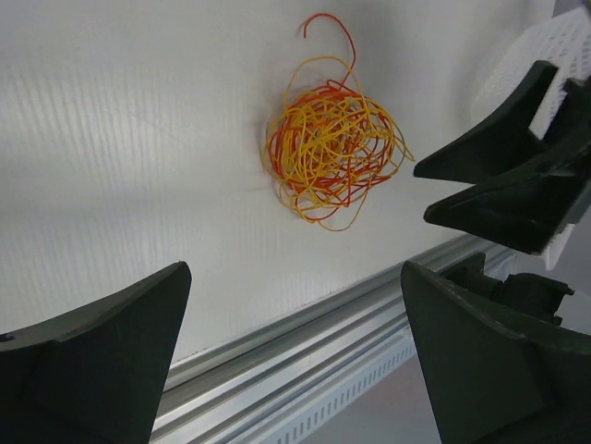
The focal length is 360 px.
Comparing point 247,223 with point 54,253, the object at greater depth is point 247,223.
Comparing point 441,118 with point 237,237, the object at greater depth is point 441,118.
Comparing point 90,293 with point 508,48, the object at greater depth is point 508,48.
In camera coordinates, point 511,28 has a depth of 50.6 centimetres.
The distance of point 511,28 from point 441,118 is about 22.0 centimetres.
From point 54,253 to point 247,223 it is 12.9 centimetres.
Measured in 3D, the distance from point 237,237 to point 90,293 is 10.6 centimetres.
